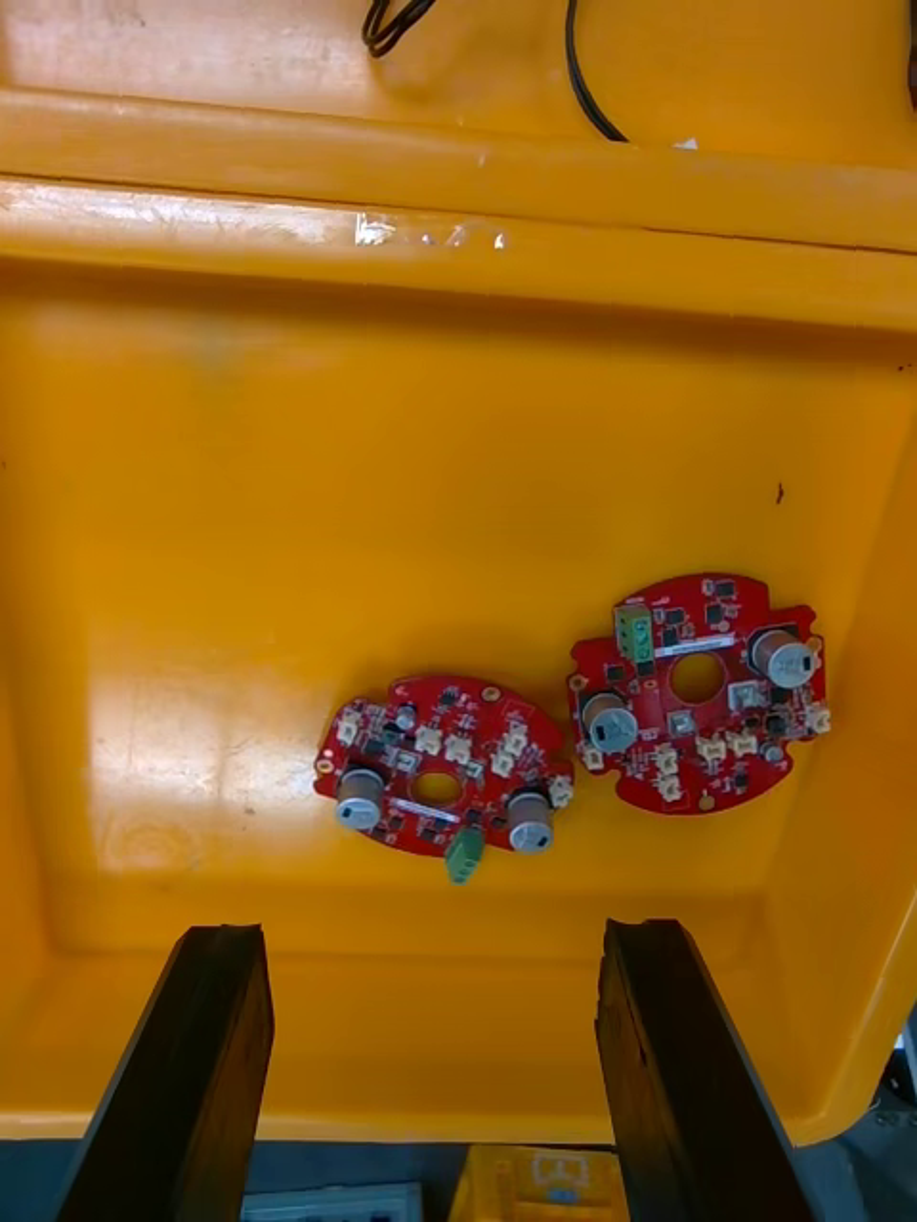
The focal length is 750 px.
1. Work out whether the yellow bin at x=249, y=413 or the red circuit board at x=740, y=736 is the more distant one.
red circuit board
